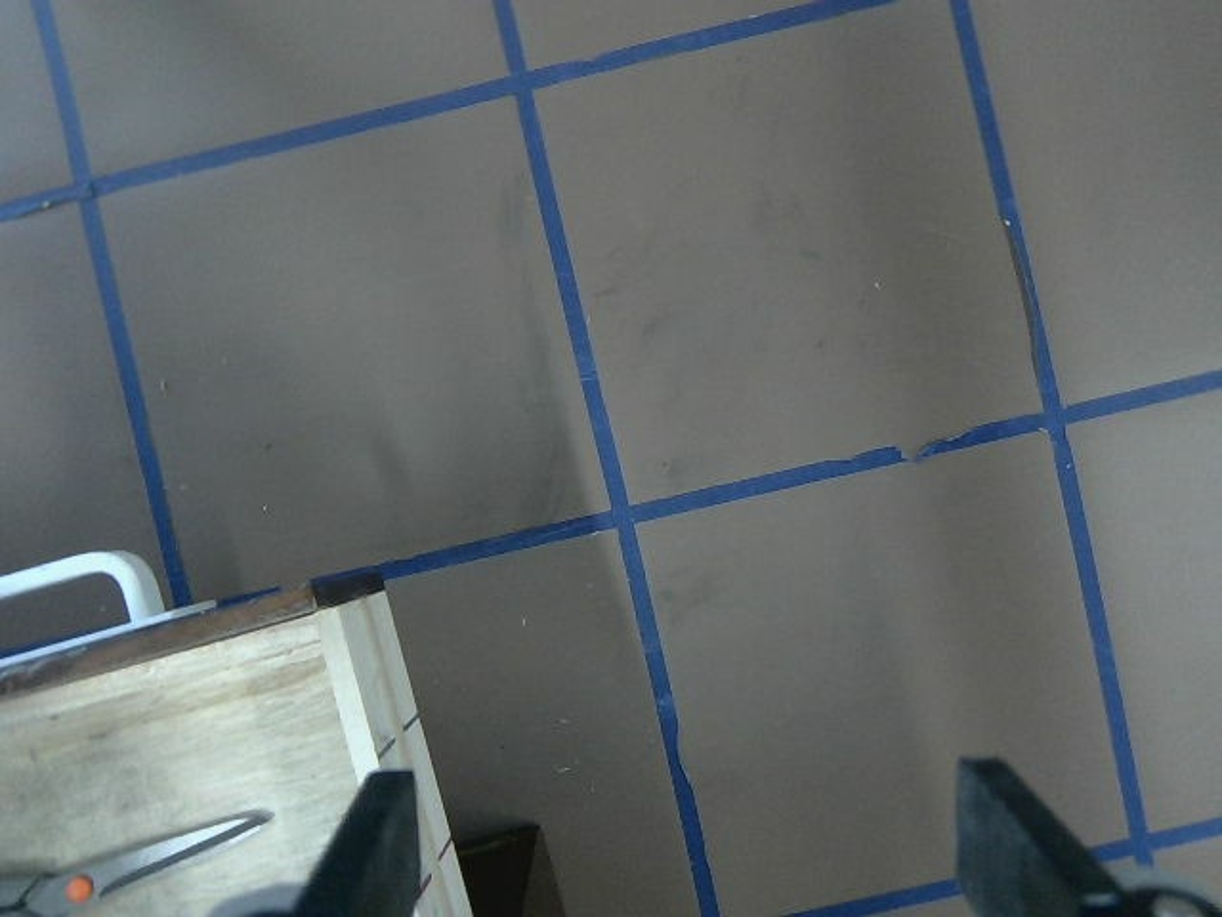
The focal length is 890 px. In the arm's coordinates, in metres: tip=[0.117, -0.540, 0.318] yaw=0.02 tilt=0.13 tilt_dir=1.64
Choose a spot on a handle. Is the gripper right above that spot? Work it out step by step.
Handle: at (125, 568)
Going straight down, the gripper lands at: (648, 585)
Error right in the picture: about -0.199 m
Error up in the picture: about 0.028 m
Picture right, in the arm's axes = (cos(yaw), sin(yaw)) = (cos(0.02), sin(0.02)) = (1.000, 0.020)
Picture up, in the arm's axes = (-sin(yaw), cos(yaw)) = (-0.020, 1.000)
Move = error right * picture right + error up * picture up = -0.199 * (1.000, 0.020) + 0.028 * (-0.020, 1.000) = (-0.200, 0.024) m
New position = tip + move = (0.117, -0.540) + (-0.200, 0.024) = (-0.083, -0.516) m
Distance to move = sqrt((-0.200)^2 + 0.024^2) = 0.201 m
Lined up (within 0.02 m)? 0.201 >= 0.02, so no
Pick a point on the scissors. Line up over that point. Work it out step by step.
Scissors: at (111, 868)
Going straight down, the gripper lands at: (648, 585)
Error right in the picture: about -0.225 m
Error up in the picture: about -0.098 m
Picture right, in the arm's axes = (cos(yaw), sin(yaw)) = (cos(0.02), sin(0.02)) = (1.000, 0.020)
Picture up, in the arm's axes = (-sin(yaw), cos(yaw)) = (-0.020, 1.000)
Move = error right * picture right + error up * picture up = -0.225 * (1.000, 0.020) + (-0.098) * (-0.020, 1.000) = (-0.223, -0.103) m
New position = tip + move = (0.117, -0.540) + (-0.223, -0.103) = (-0.106, -0.643) m
Distance to move = sqrt((-0.223)^2 + (-0.103)^2) = 0.246 m
Lined up before the move (within 0.02 m)? 0.246 >= 0.02, so no
